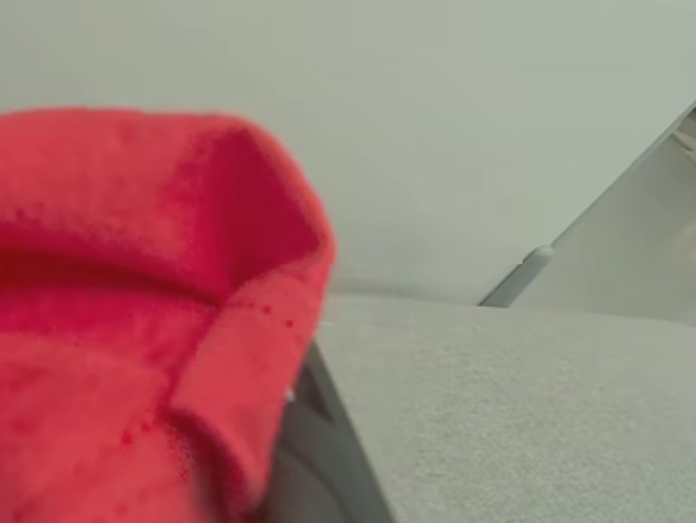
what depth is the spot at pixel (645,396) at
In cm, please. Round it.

Approximately 62 centimeters

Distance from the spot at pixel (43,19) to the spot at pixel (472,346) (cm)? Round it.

Approximately 34 centimeters

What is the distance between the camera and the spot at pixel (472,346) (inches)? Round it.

Approximately 20 inches

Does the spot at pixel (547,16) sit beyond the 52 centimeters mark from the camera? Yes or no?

Yes

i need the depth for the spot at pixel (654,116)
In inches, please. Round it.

Approximately 41 inches

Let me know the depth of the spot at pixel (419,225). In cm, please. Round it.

Approximately 95 centimeters

